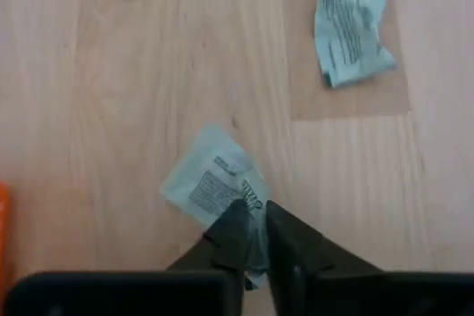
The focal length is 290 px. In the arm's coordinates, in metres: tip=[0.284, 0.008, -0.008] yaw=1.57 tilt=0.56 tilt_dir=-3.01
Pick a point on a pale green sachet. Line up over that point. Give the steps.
Pale green sachet: at (215, 182)
Spot straight below the gripper: (251, 212)
Error right in the picture ≈ -0.014 m
Error up in the picture ≈ 0.012 m
Picture right, in the arm's axes = (cos(yaw), sin(yaw)) = (cos(1.57), sin(1.57)) = (0.001, 1.000)
Picture up, in the arm's axes = (-sin(yaw), cos(yaw)) = (-1.000, 0.001)
Move = error right × picture right + error up × picture up = -0.014 × (0.001, 1.000) + 0.012 × (-1.000, 0.001) = (-0.012, -0.014) m
Goal = tip + move = (0.284, 0.008) + (-0.012, -0.014) = (0.272, -0.006) m
Distance to move = √((-0.012)² + (-0.014)²) = 0.018 m
Already lined up (within 0.02 m)? 0.018 < 0.02, so yes
